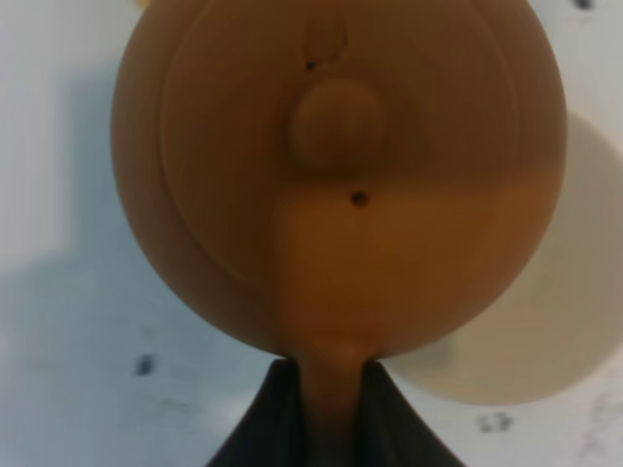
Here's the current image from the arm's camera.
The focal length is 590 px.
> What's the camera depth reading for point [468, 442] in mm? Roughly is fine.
The camera sees point [468, 442] at a depth of 222 millimetres.
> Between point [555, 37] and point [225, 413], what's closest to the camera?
Of the two, point [555, 37] and point [225, 413], the one nearest the camera is point [555, 37].
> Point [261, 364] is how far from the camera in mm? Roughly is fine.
Along the camera's viewing axis, point [261, 364] is 234 millimetres out.
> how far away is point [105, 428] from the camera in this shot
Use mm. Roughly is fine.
Measured from the camera, point [105, 428] is 248 millimetres away.
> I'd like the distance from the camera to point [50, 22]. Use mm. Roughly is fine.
From the viewpoint of this photo, point [50, 22] is 242 millimetres away.
